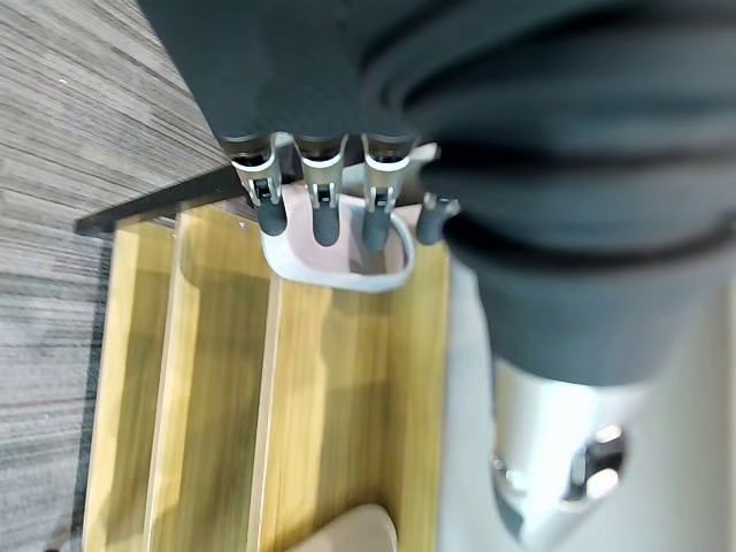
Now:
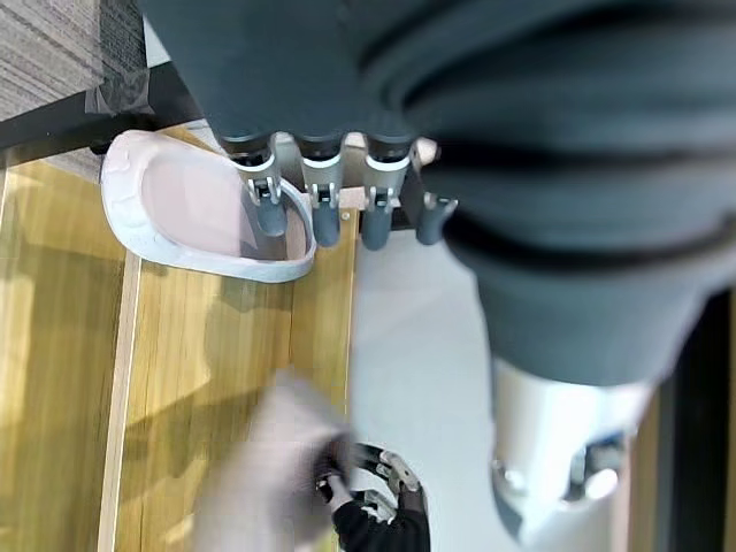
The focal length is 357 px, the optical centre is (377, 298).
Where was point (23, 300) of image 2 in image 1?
[193, 308]
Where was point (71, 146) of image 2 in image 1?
[231, 195]
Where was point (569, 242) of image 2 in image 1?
on the gripper
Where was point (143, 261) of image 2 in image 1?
[281, 280]
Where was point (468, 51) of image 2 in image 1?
on the gripper
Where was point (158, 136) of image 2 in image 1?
[293, 185]
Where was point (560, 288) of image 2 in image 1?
on the gripper
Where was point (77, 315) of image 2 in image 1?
[227, 319]
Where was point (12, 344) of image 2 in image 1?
[186, 341]
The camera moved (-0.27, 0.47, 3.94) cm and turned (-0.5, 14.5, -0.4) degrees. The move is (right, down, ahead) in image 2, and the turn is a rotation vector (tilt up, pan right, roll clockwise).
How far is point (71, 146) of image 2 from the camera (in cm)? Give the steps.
Same point in image 1: (231, 195)
Lens distortion: small
Without the rotation = (231, 195) rotated by (0.5, -14.5, 0.4) degrees = (111, 174)
Shift in x = 111 - 71 = 40 px
Pixels from centre = 111 - 377 = -266 px
Depth = (focal length · move right - pixels from centre · move ahead) / shift = (357 · (-0.27) - (-266) · 3.94) / 40 = (-96.39 - (-1048.04)) / 40 = 951.65 / 40 = 23.8 cm
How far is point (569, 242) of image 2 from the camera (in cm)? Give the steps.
Same point in image 1: it moves with the camera, so can't triangulate
Estimated depth ≈ 5.9 cm
